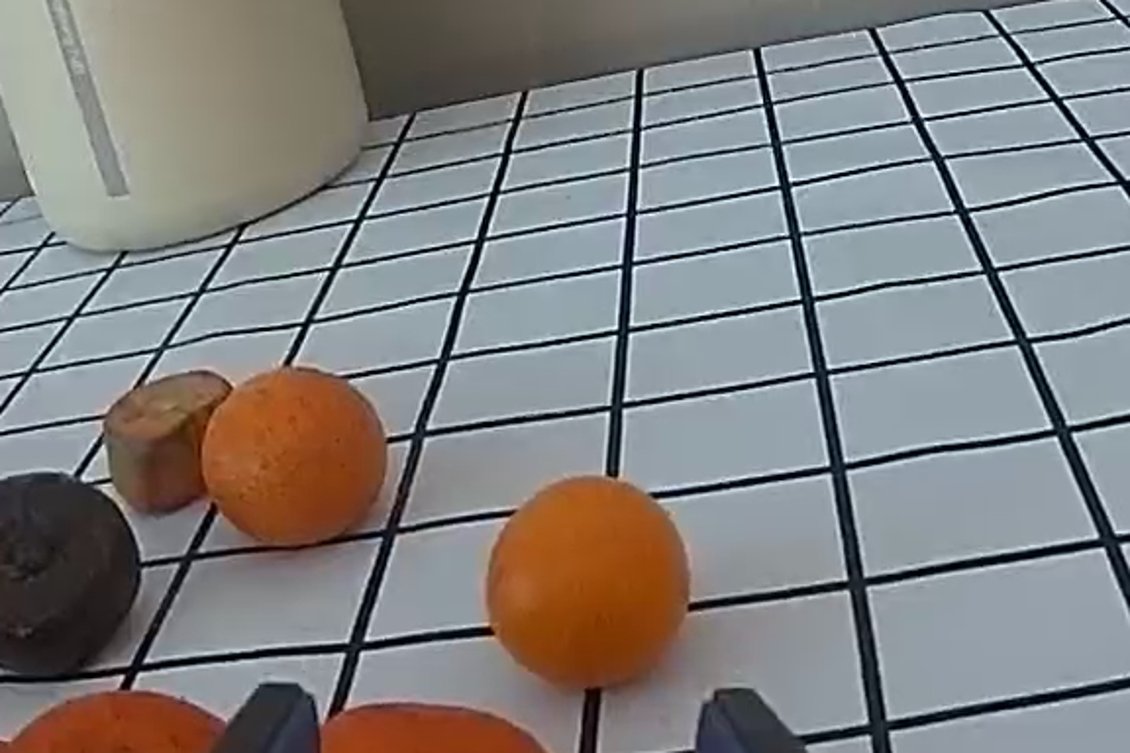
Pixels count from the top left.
quick one: x, y, z of the tangerine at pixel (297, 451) from the camera in centimetres? axes x forward, y left, z up.
[29.9, 4.3, -1.6]
